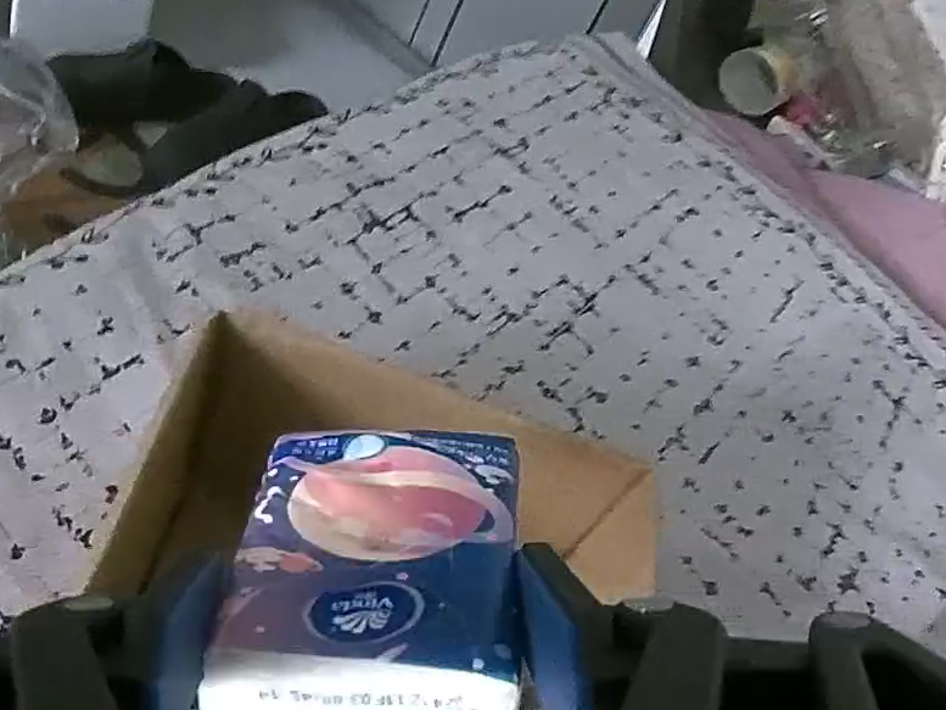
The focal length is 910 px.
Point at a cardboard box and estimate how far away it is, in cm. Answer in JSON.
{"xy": [261, 378], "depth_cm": 29.2}
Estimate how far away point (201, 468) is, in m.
0.325
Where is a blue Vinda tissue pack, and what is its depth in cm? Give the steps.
Position in the image: (369, 603)
Opposite edges: (229, 586), (510, 593)
Size in pixels = √((510 - 229)² + (593 - 586)²) = 281 px
Actual size ≈ 4.1 cm
Depth = focal length × actual size / size in pixels = 910 × 4.1 / 281 = 13.3 cm
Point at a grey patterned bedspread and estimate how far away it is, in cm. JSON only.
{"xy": [532, 230], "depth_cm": 48.3}
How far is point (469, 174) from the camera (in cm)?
49.3
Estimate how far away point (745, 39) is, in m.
0.736
